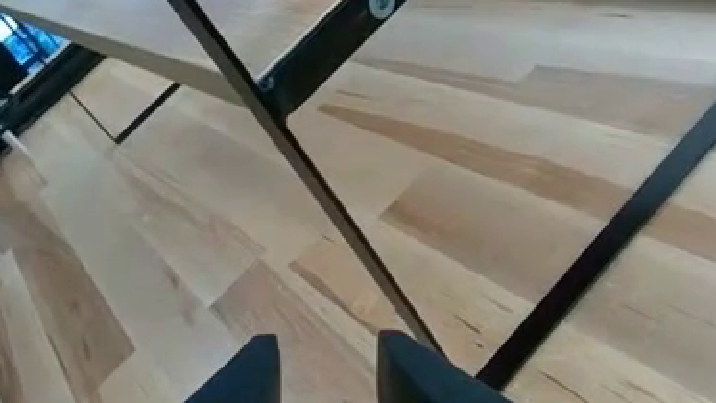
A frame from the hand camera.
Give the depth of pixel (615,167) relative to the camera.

270 mm

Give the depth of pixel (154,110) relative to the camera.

530 mm

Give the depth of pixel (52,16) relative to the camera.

282 mm

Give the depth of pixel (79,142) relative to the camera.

559 mm

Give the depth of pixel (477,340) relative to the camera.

241 mm

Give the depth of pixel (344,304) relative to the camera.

281 mm

